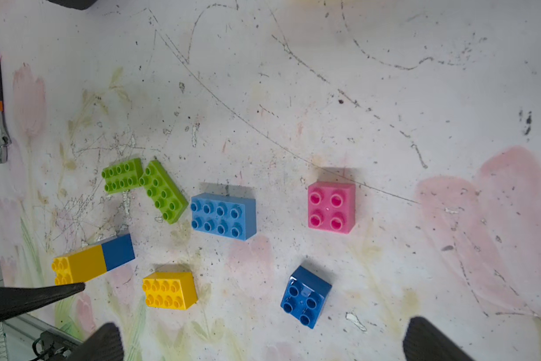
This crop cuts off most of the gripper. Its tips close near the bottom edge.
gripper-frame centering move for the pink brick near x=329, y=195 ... Right 5.0 cm, then down 2.7 cm.
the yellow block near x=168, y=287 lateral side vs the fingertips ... Left.
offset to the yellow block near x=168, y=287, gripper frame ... Left 10.4 cm, then down 16.9 cm, then forward 17.6 cm.
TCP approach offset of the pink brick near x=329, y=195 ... 12.6 cm.
